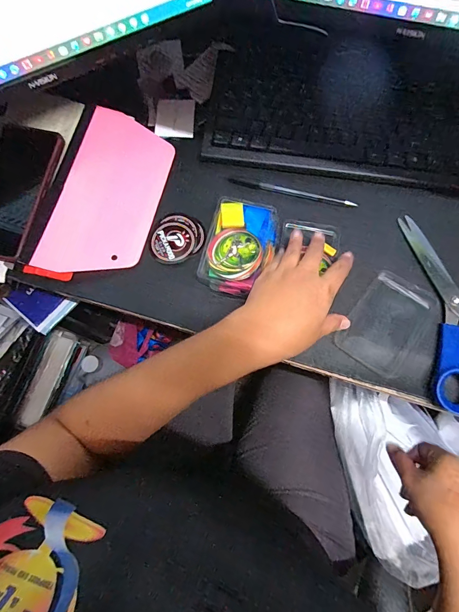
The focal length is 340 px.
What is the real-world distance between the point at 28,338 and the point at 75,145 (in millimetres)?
395

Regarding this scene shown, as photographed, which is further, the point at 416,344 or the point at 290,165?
the point at 290,165

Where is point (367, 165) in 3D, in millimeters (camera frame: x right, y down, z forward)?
(171, -174, 417)

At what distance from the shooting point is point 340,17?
1.240 ft

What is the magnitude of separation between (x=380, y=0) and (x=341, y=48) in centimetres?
5.2

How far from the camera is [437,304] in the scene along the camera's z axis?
1.217 ft

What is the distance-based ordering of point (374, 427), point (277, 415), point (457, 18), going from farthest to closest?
point (277, 415) → point (374, 427) → point (457, 18)

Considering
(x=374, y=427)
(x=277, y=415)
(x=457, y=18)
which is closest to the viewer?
(x=457, y=18)

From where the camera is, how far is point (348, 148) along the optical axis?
0.42 m

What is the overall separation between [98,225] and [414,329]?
0.38 meters

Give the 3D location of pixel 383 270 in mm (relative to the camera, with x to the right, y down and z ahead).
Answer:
(177, -40, 385)

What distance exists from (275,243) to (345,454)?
35.8 centimetres

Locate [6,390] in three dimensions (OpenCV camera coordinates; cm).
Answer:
(-43.6, 16.6, 65.8)

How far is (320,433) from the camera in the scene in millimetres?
543

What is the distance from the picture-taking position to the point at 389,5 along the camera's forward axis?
359mm

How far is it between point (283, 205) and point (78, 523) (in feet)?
1.20

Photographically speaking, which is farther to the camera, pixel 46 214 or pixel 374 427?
pixel 374 427

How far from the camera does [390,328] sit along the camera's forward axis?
36.8 centimetres

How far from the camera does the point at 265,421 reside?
581 mm

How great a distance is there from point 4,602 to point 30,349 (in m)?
0.59

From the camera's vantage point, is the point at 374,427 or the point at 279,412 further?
the point at 279,412

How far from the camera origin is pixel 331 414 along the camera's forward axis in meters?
0.56

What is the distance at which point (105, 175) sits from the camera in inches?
16.40
